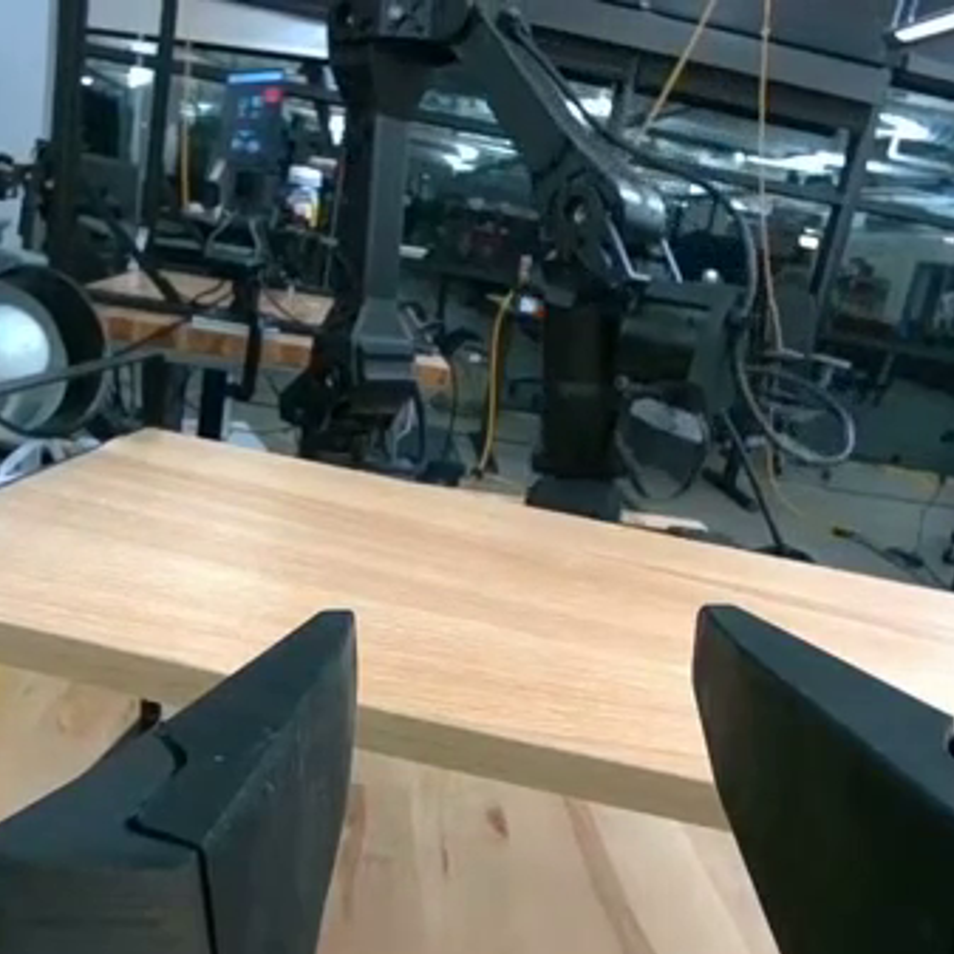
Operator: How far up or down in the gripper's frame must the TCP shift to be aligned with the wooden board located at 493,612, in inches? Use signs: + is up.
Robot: -3.0
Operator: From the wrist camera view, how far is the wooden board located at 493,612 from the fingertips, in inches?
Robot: 7.0
